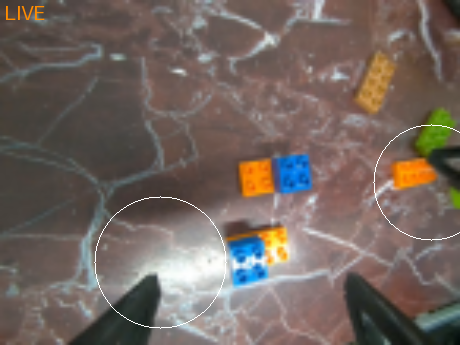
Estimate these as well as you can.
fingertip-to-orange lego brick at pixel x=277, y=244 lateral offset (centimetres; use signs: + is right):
2.7
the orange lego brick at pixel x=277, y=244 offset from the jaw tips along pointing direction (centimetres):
8.3
